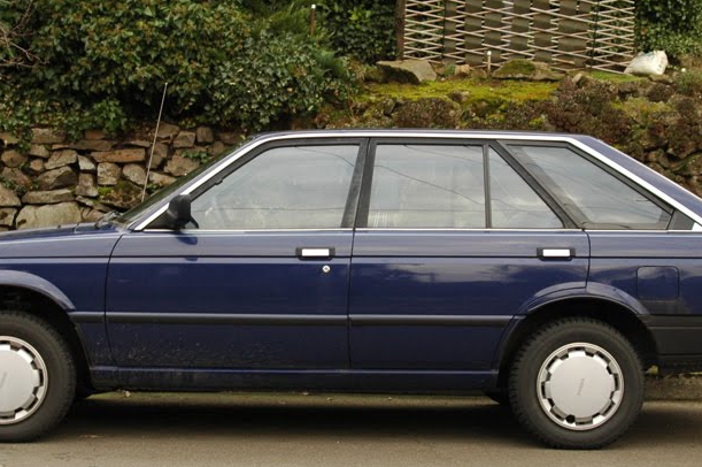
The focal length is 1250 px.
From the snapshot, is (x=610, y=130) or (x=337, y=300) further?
(x=610, y=130)

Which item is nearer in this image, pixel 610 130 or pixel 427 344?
pixel 427 344

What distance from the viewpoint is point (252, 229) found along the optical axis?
6.57 meters

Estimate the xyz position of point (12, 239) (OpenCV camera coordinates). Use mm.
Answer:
(-1829, 35, 6685)

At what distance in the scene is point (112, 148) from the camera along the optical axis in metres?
12.9

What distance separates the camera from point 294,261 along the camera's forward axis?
6.44 m

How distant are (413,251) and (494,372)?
764 mm

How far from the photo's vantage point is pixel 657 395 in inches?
317

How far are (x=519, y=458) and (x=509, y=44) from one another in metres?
8.87

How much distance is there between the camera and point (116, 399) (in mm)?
8084

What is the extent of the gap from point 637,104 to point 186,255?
310 inches

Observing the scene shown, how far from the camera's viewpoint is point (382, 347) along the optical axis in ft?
21.3

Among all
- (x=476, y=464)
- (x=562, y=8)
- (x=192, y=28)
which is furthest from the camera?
(x=562, y=8)

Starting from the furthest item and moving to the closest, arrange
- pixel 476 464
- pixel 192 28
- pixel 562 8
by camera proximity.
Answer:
pixel 562 8, pixel 192 28, pixel 476 464

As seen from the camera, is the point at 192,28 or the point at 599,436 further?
the point at 192,28

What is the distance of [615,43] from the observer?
15.2m

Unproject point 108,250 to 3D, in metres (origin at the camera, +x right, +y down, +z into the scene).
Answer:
(-1.26, 0.09, 6.48)

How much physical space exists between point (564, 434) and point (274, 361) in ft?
5.13

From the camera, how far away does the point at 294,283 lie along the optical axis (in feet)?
21.1

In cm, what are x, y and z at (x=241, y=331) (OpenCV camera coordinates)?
(-56, 51, 643)

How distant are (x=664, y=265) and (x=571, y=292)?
0.52m

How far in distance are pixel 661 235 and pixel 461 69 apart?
7614 mm

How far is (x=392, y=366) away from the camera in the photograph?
654cm
